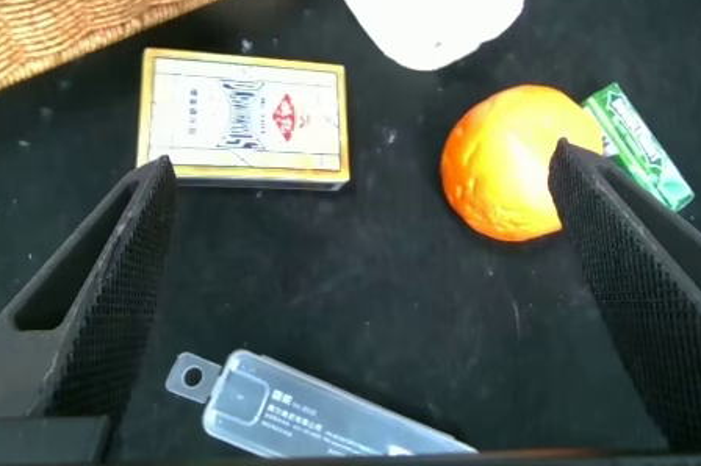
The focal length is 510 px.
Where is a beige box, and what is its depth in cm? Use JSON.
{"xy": [244, 118], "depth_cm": 23.5}
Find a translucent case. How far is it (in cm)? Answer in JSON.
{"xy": [318, 412], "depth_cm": 21.3}
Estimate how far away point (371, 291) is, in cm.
24.5
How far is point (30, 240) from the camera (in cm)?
21.7
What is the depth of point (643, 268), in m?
0.086
